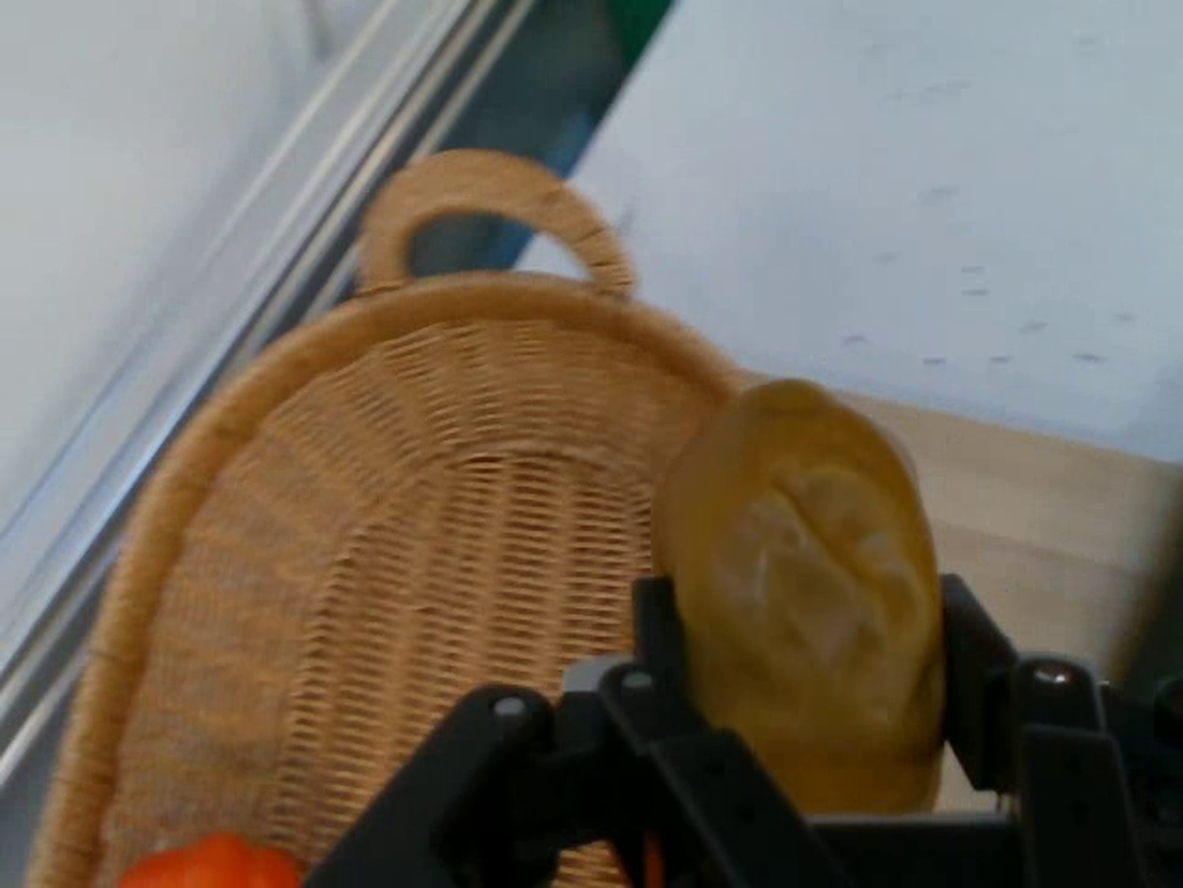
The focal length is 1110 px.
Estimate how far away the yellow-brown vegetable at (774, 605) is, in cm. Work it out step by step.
Actual span ≈ 3.8 cm
Edges: (682, 619), (938, 582)
Span in pixels = √((938 - 682)² + (619 - 582)²) = 259 px
Depth = focal length · actual span / span in pixels = 1110 · 3.8 / 259 = 16.3 cm
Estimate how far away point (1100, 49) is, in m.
0.519
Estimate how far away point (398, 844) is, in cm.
10.7
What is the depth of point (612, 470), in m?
0.449
